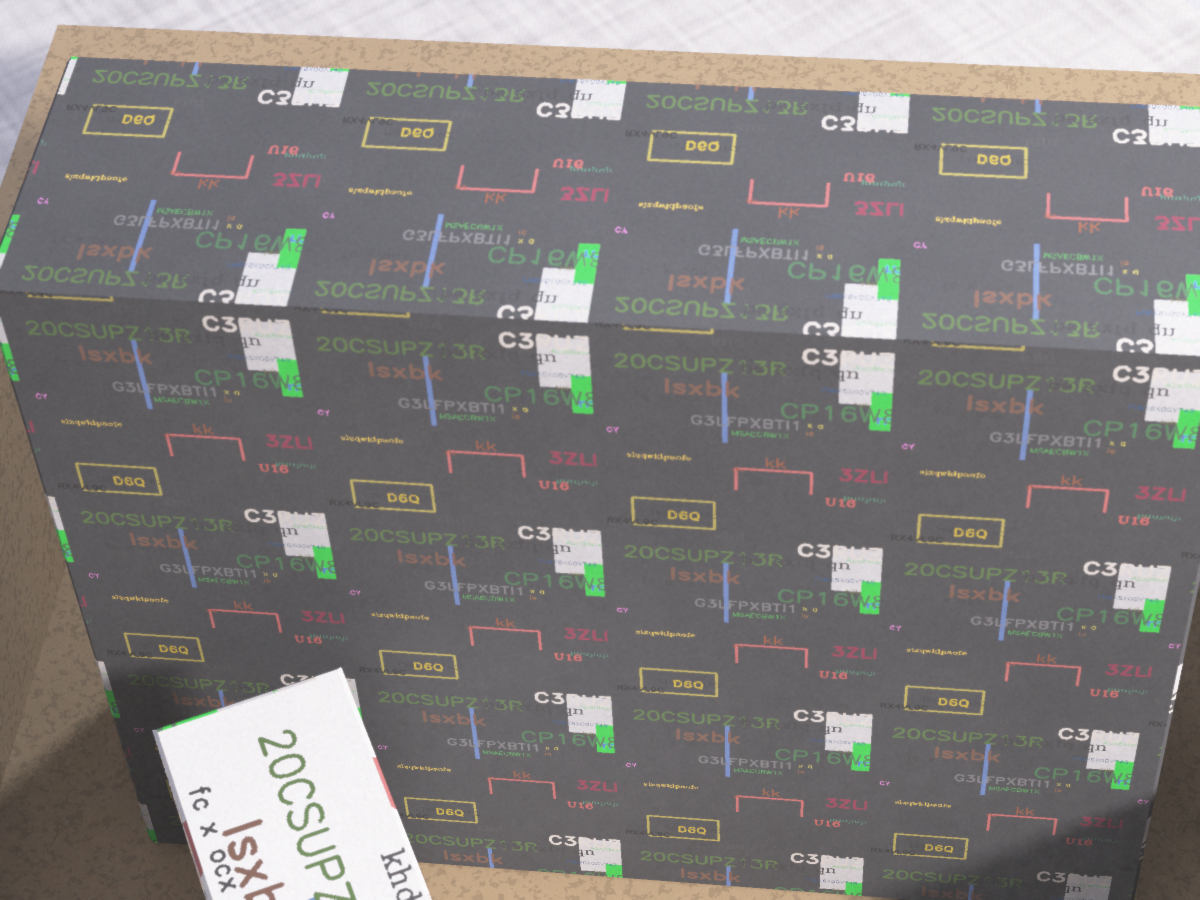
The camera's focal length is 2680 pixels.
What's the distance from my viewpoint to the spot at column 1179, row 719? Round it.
59 cm
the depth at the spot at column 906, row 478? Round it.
46 cm
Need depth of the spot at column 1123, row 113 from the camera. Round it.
47 cm
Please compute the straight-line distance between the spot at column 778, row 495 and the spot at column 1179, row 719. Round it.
16 cm
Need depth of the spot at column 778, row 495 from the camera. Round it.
47 cm
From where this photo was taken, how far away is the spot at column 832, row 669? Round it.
50 cm
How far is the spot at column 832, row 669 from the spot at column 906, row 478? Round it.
6 cm
